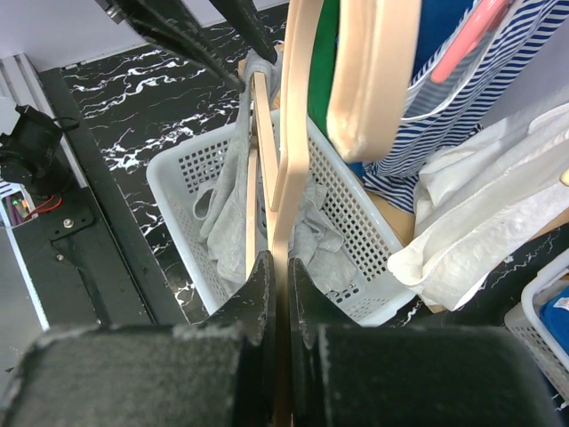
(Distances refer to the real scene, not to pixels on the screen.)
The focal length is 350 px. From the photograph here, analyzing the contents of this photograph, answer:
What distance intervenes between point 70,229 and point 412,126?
0.506 meters

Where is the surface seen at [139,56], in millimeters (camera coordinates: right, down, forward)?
(-305, -330, 708)

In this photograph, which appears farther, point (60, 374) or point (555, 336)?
point (555, 336)

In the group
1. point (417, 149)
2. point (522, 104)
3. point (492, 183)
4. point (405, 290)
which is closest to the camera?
point (492, 183)

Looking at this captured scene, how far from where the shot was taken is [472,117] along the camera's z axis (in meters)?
0.506

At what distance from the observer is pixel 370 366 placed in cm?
3.2

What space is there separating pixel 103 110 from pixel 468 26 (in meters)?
0.627

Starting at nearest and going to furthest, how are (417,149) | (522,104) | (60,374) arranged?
1. (60,374)
2. (417,149)
3. (522,104)

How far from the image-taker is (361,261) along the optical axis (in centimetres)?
54.6

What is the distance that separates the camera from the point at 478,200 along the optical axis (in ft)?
0.973

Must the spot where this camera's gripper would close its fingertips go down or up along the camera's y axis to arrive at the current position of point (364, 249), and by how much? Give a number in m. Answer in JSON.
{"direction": "down", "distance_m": 0.030}

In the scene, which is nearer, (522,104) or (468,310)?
(468,310)

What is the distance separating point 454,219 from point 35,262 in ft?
1.854

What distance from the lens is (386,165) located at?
0.433 metres

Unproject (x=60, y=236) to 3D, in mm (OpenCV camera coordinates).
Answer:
(-347, 29, 525)

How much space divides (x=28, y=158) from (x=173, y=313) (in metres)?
0.281

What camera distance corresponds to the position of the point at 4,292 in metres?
0.492

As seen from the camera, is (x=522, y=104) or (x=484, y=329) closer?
(x=484, y=329)

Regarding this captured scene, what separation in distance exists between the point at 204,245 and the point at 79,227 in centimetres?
20.5

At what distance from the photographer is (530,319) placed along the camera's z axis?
0.463 m

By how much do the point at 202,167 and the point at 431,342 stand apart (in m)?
0.539

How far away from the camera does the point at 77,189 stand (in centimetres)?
56.0

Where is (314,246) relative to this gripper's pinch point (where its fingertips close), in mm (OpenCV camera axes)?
(42, 25, 378)

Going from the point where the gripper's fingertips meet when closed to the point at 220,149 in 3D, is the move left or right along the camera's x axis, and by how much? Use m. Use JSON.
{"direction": "left", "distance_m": 0.103}

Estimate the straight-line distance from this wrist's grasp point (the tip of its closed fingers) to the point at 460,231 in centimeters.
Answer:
25.6

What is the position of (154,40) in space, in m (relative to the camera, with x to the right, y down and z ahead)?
(-0.086, -0.114, 0.223)

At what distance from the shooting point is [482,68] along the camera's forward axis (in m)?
0.300
